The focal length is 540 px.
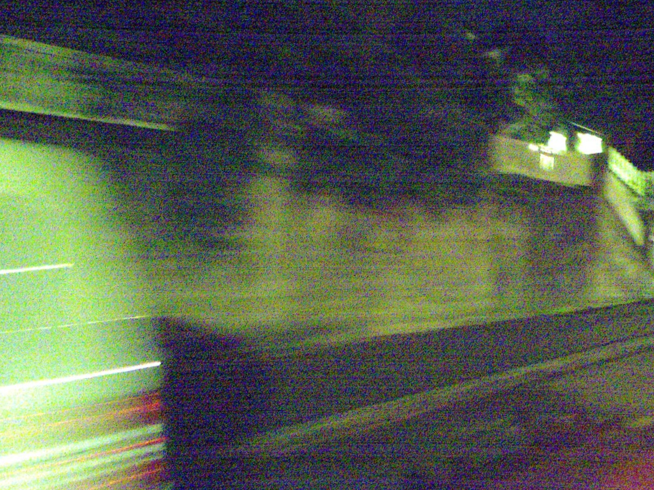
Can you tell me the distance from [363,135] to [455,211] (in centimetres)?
241

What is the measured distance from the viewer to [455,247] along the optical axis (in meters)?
8.43

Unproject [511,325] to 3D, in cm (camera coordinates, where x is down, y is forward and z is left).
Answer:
(123, 840, -293)

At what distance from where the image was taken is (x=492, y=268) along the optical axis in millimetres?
8955

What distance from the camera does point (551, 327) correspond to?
8.28 m

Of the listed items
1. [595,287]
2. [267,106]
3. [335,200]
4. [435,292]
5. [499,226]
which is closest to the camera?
[267,106]

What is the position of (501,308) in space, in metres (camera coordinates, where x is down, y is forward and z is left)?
(1.05, 9.06, -2.98)

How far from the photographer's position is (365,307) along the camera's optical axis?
7348 millimetres

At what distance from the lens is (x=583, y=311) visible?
10.2 meters

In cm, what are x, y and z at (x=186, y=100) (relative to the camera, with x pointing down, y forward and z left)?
(-134, 530, 135)

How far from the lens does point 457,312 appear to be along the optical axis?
8.42 metres

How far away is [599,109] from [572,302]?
1099 cm

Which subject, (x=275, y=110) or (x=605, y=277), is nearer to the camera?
(x=275, y=110)

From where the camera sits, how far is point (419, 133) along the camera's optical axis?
24.2 feet

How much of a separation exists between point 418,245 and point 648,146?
23790mm

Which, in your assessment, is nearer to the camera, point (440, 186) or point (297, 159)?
point (297, 159)

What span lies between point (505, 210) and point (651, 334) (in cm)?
289

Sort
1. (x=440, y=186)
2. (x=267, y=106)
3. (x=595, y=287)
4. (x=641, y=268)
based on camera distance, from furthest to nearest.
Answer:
(x=641, y=268) → (x=595, y=287) → (x=440, y=186) → (x=267, y=106)

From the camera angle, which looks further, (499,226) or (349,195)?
(499,226)

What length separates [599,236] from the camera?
11.0 metres

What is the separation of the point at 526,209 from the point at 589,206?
2.29 m

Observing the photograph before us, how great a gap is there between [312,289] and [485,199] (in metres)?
3.62

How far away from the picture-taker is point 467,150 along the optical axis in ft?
25.5
